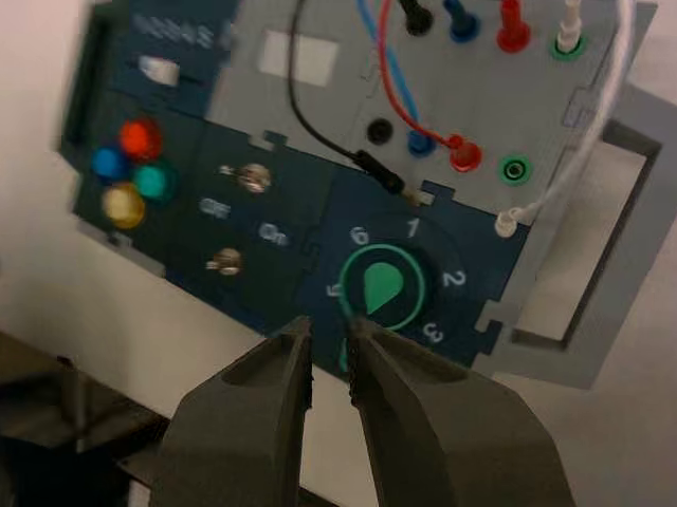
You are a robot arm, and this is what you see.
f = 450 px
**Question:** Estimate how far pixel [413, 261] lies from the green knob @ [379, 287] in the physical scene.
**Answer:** 2.0 centimeters

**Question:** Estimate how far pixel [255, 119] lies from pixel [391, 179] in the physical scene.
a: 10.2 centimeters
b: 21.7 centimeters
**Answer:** a: 10.2 centimeters

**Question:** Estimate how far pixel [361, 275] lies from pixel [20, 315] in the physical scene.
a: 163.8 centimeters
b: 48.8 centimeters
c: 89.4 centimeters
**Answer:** b: 48.8 centimeters

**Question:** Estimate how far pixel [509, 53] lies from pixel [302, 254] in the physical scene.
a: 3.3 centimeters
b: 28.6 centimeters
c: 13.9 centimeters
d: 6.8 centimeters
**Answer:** c: 13.9 centimeters

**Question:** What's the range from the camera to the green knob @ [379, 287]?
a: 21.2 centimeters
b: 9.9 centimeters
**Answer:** a: 21.2 centimeters

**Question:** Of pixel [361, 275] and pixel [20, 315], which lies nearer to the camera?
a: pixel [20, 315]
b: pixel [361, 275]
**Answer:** b: pixel [361, 275]

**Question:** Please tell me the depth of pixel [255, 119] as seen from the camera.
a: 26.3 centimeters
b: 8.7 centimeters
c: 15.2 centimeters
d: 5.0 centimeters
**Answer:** a: 26.3 centimeters

